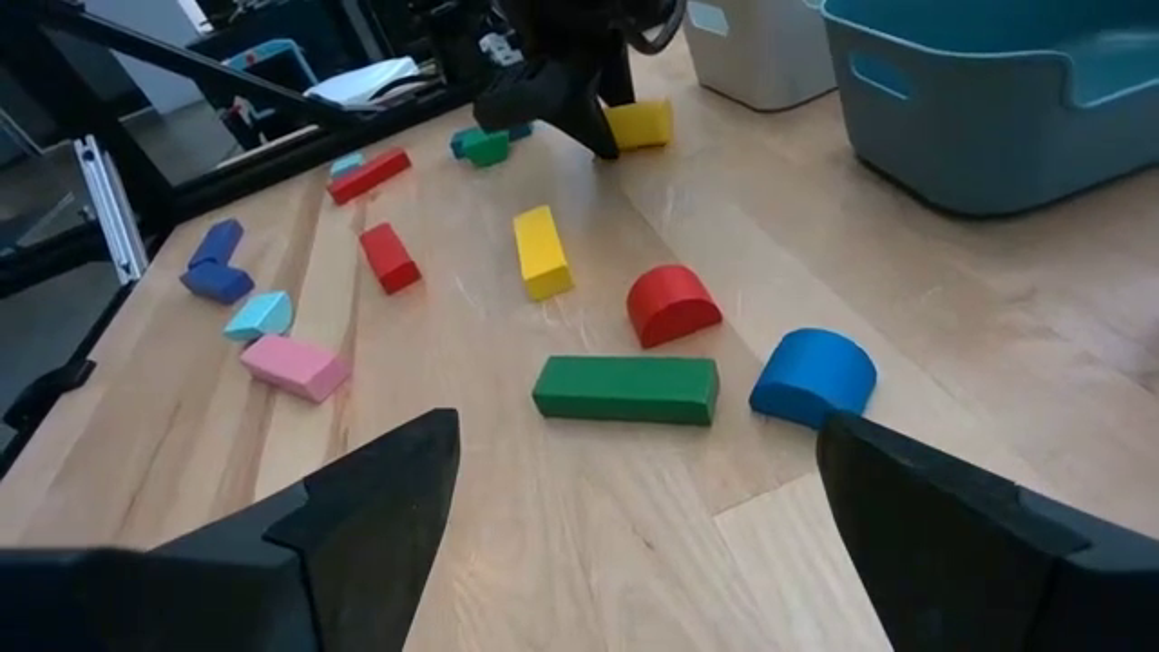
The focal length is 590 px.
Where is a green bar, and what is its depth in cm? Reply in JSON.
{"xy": [658, 390], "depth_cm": 22.6}
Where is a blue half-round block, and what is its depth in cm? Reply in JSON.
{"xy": [819, 377], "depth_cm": 20.0}
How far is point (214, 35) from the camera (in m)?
2.117
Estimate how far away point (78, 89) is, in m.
0.533
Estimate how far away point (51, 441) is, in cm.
36.1
